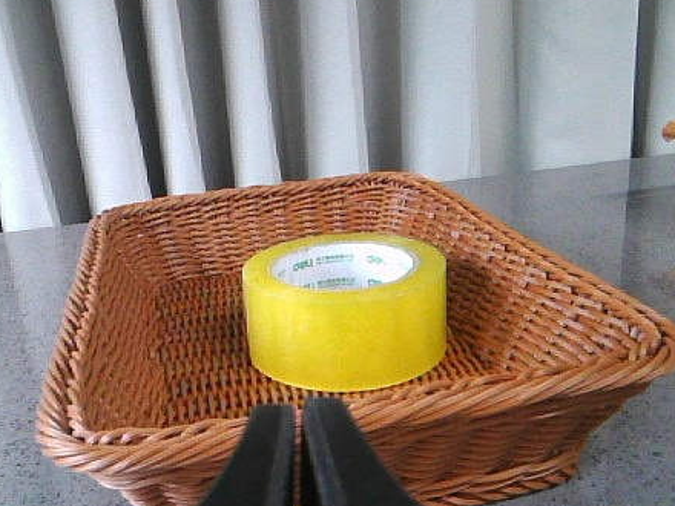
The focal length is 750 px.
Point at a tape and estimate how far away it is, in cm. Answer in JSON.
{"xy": [344, 313], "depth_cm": 35.5}
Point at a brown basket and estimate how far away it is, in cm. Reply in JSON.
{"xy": [125, 434], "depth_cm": 23.8}
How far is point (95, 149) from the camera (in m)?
0.732
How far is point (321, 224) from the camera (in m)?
0.557
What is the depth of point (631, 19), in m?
0.741
